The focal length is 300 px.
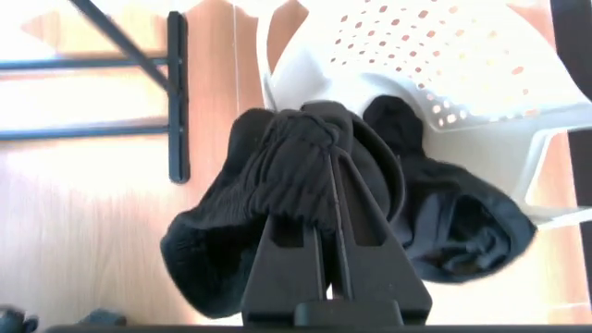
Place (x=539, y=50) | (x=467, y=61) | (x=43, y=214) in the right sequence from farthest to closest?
(x=43, y=214) > (x=467, y=61) > (x=539, y=50)

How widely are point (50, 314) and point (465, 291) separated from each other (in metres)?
0.920

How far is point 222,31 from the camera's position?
73.5 cm

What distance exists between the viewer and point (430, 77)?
613 mm

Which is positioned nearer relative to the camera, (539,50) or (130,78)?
(539,50)

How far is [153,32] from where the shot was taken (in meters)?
0.721

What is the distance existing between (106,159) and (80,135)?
8.0 centimetres

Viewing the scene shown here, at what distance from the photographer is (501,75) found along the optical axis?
49.0 centimetres

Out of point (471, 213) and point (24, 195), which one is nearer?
point (471, 213)

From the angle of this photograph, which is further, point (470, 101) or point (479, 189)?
point (470, 101)

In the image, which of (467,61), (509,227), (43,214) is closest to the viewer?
(509,227)

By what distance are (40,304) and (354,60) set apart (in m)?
0.853

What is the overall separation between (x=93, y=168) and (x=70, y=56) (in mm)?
274

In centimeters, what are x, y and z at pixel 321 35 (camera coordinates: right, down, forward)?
(4.1, -20.8, 48.5)

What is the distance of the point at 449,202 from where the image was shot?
35.3 centimetres

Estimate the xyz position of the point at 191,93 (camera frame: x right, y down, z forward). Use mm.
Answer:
(-245, -169, 711)

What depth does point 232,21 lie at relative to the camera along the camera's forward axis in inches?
29.12

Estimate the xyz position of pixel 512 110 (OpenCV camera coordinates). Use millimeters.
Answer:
(353, -89, 489)

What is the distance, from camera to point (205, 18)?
0.736 meters

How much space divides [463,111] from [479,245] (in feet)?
1.072

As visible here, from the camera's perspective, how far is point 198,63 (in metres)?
0.720

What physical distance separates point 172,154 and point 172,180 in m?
0.058

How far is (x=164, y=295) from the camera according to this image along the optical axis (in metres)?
0.656
